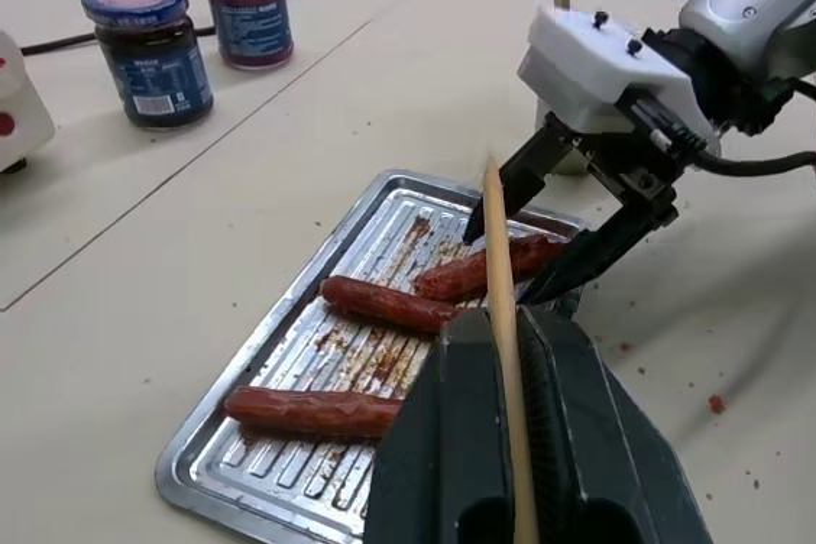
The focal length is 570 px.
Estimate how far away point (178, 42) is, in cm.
36.1
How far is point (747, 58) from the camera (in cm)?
23.8
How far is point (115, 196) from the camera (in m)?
0.342
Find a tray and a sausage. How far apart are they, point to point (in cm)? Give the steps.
Tray: at (294, 495), depth ≈ 21.2 cm
Sausage: at (336, 413), depth ≈ 22.4 cm
Difference across the image ≈ 3.1 cm
Depth difference = 22.4 − 21.2 = 1.2 cm
Total distance = √(difference across the image² + depth difference²) = √(3.1² + 1.2²) = 3.3 cm
